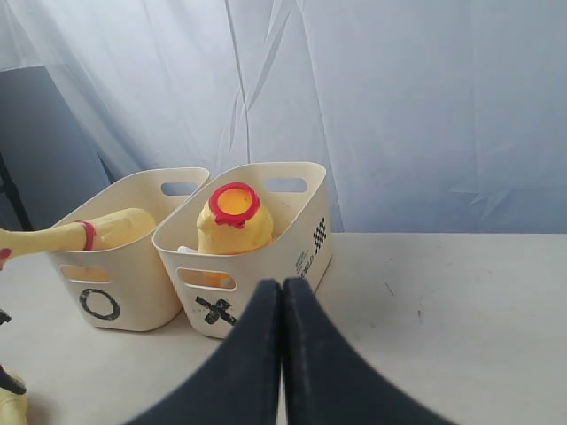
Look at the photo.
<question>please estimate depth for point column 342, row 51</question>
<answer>70.2 cm</answer>
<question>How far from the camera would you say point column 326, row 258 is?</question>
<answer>63.4 cm</answer>
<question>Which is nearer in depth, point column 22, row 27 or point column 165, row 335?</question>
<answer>point column 165, row 335</answer>
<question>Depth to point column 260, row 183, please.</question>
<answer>69.9 cm</answer>
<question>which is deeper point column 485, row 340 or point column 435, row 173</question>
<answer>point column 435, row 173</answer>
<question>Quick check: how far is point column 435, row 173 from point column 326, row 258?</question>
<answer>26.2 cm</answer>
